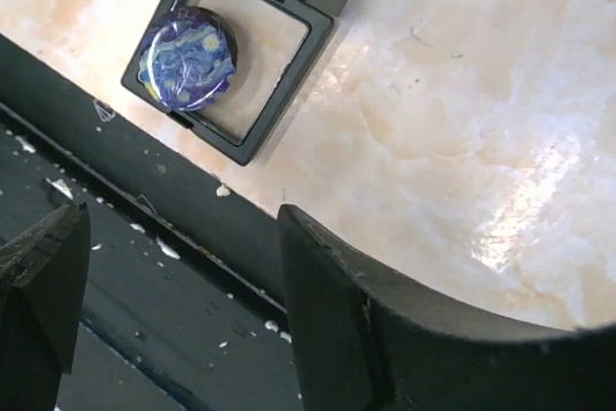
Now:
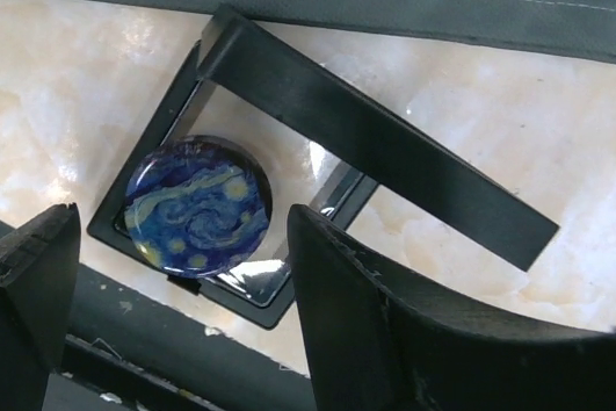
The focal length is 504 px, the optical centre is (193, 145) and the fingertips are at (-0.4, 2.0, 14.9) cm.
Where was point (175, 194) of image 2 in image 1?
[170, 46]
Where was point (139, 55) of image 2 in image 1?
out of view
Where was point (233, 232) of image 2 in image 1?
[208, 75]
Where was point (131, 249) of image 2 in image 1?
[145, 91]
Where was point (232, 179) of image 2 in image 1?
[208, 35]
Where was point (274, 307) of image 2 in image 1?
[245, 145]
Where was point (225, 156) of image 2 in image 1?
[204, 18]
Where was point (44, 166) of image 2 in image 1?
[103, 44]
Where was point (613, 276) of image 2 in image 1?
[576, 141]
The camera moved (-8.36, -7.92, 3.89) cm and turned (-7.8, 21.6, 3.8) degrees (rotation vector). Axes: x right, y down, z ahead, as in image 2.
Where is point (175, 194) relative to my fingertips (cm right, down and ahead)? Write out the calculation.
Match in image 1: (170, 46)
Lens distortion: small
Without the rotation = (170, 46) rotated by (7.8, -21.6, -3.8) degrees = (-49, -34)
Parallax in y = -34 − 194 = -228 px
Pixels from centre = -34 − 145 = -179 px
Depth = (focal length × move down − pixels from centre × move ahead) / parallax = (504 × (-7.92) − (-179) × 3.89) / (-228) = (-3991.68 − (-696.31)) / (-228) = -3295.37 / (-228) = 14.5 cm
Right of the camera = (x − centre x) × depth / focal length = (175 − 193) × 14.5 / 504 = -0.5 cm
Down from the camera = (y − centre y) × depth / focal length = (194 − 145) × 14.5 / 504 = 1.4 cm
Offset = (right, down, depth) − fingertips = (-0.5, 1.4, 14.5) − (-0.4, 2.0, 14.9) = (-0.1, -0.6, -0.4) cm
Is that point where the fingertips would close? yes
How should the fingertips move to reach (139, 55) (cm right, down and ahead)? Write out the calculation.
Match in image 1: out of view, so can't triangulate
Depth ≈ 15.1 cm
Right of the camera = (x − centre x) × depth / focal length = (139 − 193) × 15.1 / 504 = -1.6 cm
Down from the camera = (y − centre y) × depth / focal length = (55 − 145) × 15.1 / 504 = -2.7 cm
Offset = (right, down, depth) − fingertips = (-1.6, -2.7, 15.1) − (-0.4, 2.0, 14.9) = (-1.2, -4.7, 0.2) cm
Is that point where the fingertips would close? no
